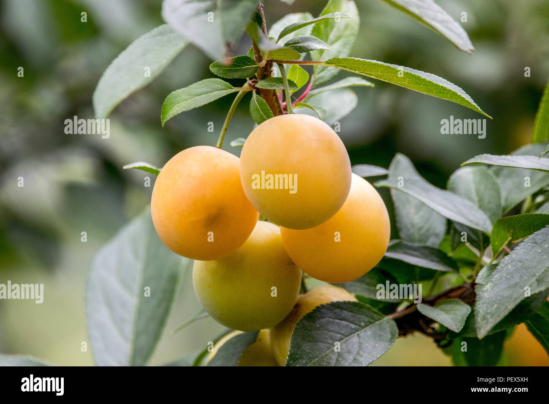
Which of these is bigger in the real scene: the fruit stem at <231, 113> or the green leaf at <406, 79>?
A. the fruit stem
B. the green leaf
B
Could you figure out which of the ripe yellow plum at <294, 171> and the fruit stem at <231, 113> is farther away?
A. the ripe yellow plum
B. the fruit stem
B
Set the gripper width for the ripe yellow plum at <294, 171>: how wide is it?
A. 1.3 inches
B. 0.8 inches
A
